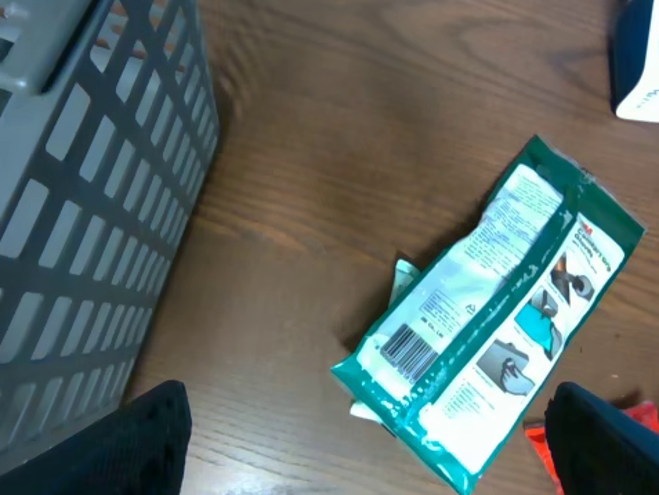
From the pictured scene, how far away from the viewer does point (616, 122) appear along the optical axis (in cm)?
42.9

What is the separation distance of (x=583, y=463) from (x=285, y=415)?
31.9cm

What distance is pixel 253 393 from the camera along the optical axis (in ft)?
1.222

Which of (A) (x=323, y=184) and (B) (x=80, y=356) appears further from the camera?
(A) (x=323, y=184)

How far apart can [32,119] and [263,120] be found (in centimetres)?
28.9

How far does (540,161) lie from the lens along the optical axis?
40.8 cm

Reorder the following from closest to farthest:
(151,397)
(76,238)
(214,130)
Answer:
1. (151,397)
2. (76,238)
3. (214,130)

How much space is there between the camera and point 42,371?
0.646 feet

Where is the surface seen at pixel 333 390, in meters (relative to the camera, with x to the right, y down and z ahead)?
(0.004, 0.119, 0.374)

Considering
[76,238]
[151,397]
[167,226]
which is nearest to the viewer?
[151,397]

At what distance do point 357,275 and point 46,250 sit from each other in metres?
0.256

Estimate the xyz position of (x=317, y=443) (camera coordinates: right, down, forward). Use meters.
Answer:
(-0.009, 0.159, 0.365)

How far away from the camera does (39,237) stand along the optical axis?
0.166 m

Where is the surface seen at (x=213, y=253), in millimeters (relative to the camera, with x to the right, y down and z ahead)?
(-98, 5, 394)

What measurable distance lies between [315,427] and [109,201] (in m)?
0.247

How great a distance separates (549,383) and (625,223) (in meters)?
0.166

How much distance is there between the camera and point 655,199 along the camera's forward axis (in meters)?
0.414

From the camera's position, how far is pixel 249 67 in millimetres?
429

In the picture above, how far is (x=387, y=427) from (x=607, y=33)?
1.498 feet

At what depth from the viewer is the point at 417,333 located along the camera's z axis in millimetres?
344

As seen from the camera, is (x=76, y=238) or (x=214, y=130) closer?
(x=76, y=238)

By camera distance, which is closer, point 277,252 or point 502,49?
point 277,252

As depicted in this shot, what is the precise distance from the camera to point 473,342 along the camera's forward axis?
342mm
